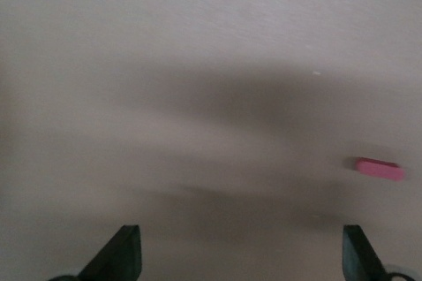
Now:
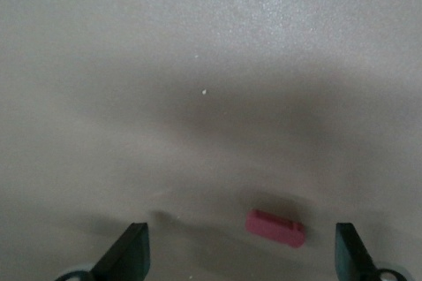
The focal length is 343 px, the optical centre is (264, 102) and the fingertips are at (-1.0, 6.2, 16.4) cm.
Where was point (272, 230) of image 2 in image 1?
[378, 170]
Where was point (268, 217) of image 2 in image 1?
[374, 162]
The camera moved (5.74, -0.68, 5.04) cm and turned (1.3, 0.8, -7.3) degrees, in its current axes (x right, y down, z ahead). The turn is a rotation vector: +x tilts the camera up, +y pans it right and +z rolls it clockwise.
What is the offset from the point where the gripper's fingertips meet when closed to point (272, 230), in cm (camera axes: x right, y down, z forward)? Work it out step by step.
Same point in image 1: (378, 170)
Lens distortion: small
With the camera's turn undone = (378, 170) rotated by (-1.3, -0.8, 7.3) degrees = (363, 191)
Parallax in x = 363 - 272 = 91 px
Pixels from centre = 363 - 264 = 99 px
Depth = (focal length * move right - pixels from centre * move ahead) / parallax = (343 * 5.74 - 99 * 5.04) / 91 = (1968.82 - 498.96) / 91 = 1469.86 / 91 = 16.2 cm
Right of the camera = (x - centre x) * depth / focal length = (272 - 264) * 16.2 / 343 = 0.4 cm
Down from the camera = (y - centre y) * depth / focal length = (230 - 102) * 16.2 / 343 = 6.0 cm
From the fingertips = (right, down, depth) - fingertips = (0.4, 6.0, 16.2) - (-1.0, 6.2, 16.4) = (1.4, -0.2, -0.2) cm
Is that point where the fingertips would close? yes
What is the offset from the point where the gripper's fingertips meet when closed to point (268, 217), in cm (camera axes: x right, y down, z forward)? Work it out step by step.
Same point in image 1: (374, 162)
Lens distortion: small
With the camera's turn undone = (374, 162) rotated by (-1.3, -0.8, 7.3) degrees = (360, 183)
Parallax in x = 360 - 268 = 92 px
Pixels from centre = 360 - 264 = 96 px
Depth = (focal length * move right - pixels from centre * move ahead) / parallax = (343 * 5.74 - 96 * 5.04) / 92 = (1968.82 - 483.84) / 92 = 1484.98 / 92 = 16.1 cm
Right of the camera = (x - centre x) * depth / focal length = (268 - 264) * 16.1 / 343 = 0.2 cm
Down from the camera = (y - centre y) * depth / focal length = (217 - 102) * 16.1 / 343 = 5.4 cm
From the fingertips = (right, down, depth) - fingertips = (0.2, 5.4, 16.1) - (-1.0, 6.2, 16.4) = (1.2, -0.8, -0.3) cm
Is that point where the fingertips would close? yes
